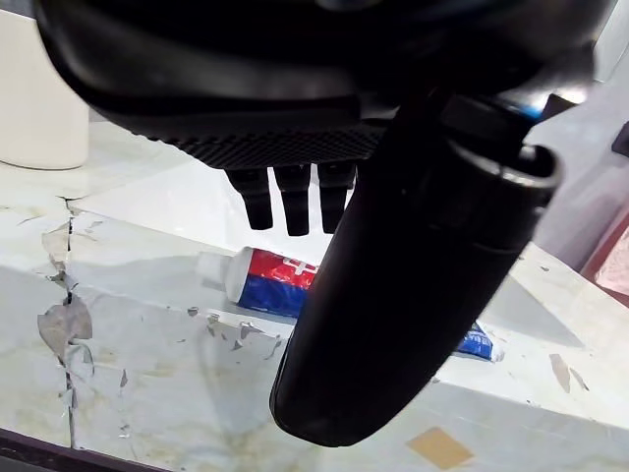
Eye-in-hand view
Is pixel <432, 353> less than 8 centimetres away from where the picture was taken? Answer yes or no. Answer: Yes
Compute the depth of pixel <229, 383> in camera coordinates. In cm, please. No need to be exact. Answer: Roughly 17 centimetres from the viewpoint.
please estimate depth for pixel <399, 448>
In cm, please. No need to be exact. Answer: The depth is 19 centimetres.
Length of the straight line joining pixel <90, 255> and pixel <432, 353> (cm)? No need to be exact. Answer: The distance is about 20 centimetres.
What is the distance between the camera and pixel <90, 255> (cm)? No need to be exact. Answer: About 17 centimetres.
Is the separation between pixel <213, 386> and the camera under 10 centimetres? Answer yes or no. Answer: No
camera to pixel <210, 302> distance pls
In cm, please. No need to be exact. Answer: Depth: 17 centimetres.
